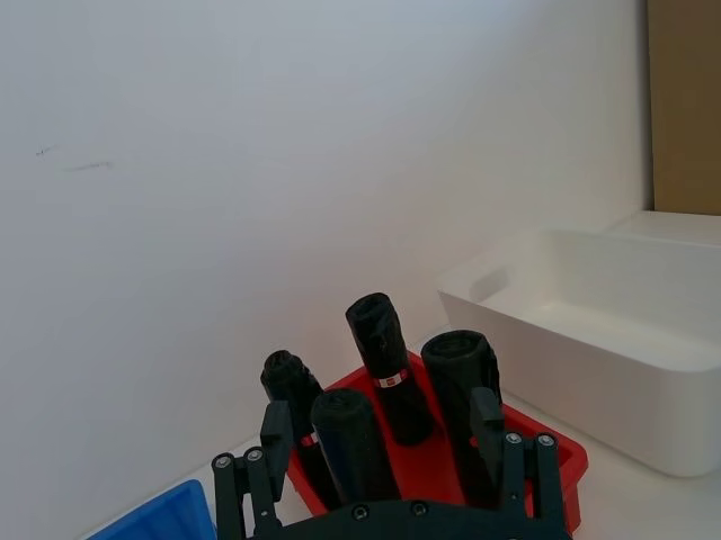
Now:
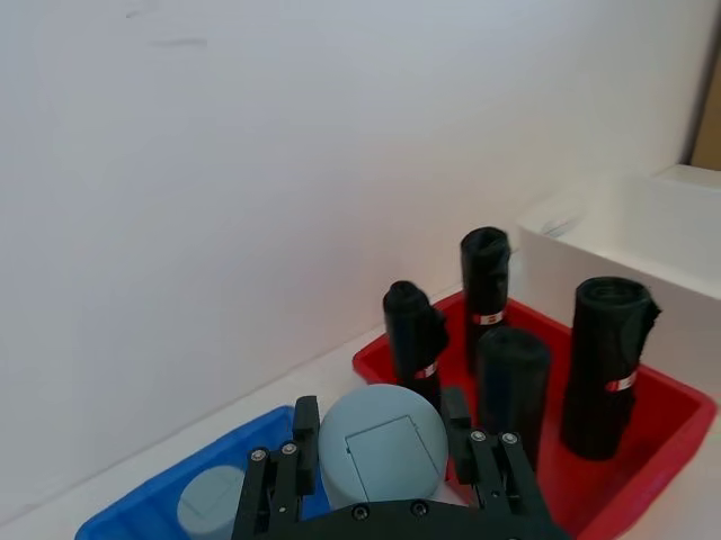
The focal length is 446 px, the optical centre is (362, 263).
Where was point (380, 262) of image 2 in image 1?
[312, 335]
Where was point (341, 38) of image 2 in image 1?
[239, 143]
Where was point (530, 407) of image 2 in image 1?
[362, 465]
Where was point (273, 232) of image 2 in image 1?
[194, 315]
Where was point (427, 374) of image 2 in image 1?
[314, 440]
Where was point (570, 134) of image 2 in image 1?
[504, 195]
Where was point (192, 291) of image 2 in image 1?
[118, 376]
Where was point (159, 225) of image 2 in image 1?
[81, 318]
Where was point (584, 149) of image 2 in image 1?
[524, 207]
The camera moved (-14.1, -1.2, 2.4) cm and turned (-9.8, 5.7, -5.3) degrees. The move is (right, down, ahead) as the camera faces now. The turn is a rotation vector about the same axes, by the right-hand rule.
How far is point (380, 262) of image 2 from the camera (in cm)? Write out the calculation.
Match in image 1: (312, 335)
Lens distortion: small
Corrected for the turn = (312, 335) rotated by (9.8, -5.7, 5.3) degrees = (264, 252)
Shift in x = 264 - 380 = -116 px
Pixels from centre = 264 - 362 = -98 px
Depth = (focal length * move right - pixels from centre * move ahead) / shift = (446 * (-14.1) - (-98) * 2.4) / (-116) = (-6288.6 - (-235.2)) / (-116) = -6053.4 / (-116) = 52.2 cm
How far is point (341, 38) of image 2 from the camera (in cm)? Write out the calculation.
Match in image 1: (239, 143)
Lens distortion: small
Corrected for the turn = (239, 143) rotated by (9.8, -5.7, 5.3) degrees = (196, 36)
Shift in x = 196 - 341 = -145 px
Pixels from centre = 196 - 362 = -166 px
Depth = (focal length * move right - pixels from centre * move ahead) / shift = (446 * (-14.1) - (-166) * 2.4) / (-145) = (-6288.6 - (-398.4)) / (-145) = -5890.2 / (-145) = 40.6 cm
